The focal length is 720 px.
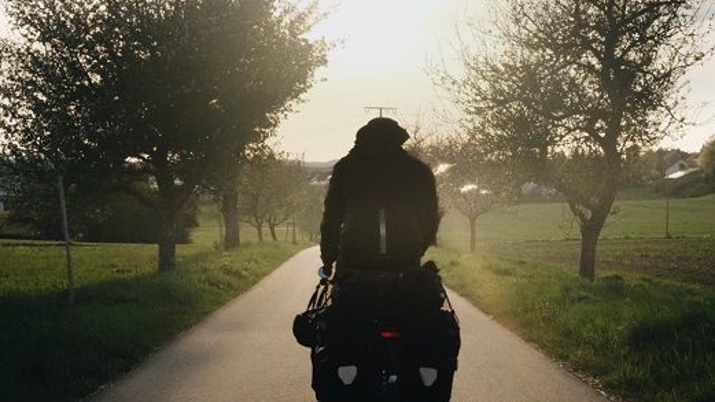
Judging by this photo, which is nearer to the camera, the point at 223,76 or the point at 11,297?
the point at 11,297

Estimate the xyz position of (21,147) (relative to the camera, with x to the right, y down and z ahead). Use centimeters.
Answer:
(-963, -151, 2135)

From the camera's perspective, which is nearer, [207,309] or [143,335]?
[143,335]

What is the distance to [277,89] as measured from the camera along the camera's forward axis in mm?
23339

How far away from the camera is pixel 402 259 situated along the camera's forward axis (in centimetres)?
482

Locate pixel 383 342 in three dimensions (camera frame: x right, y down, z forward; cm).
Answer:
(17, 90, 452)

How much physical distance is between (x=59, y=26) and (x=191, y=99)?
4.11m

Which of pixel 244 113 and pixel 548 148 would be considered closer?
pixel 548 148

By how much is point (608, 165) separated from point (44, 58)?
53.5ft

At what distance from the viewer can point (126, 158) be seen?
22415 mm

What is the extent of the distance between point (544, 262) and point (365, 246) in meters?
32.5

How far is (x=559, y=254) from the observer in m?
44.0

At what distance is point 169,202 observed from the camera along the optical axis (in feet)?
78.8

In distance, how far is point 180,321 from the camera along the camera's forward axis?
43.8 feet

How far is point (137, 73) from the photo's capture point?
21.0m

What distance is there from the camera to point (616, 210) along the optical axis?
66.0 feet

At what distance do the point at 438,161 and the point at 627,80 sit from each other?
3506cm

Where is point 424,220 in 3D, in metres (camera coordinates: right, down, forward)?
(0.49, 0.14, 5.21)

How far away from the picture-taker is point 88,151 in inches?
847

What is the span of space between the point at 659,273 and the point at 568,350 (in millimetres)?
20332

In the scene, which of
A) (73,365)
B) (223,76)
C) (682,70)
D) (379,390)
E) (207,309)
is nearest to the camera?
(379,390)

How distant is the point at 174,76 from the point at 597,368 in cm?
1616

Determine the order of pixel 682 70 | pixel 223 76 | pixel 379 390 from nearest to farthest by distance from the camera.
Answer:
pixel 379 390 < pixel 682 70 < pixel 223 76
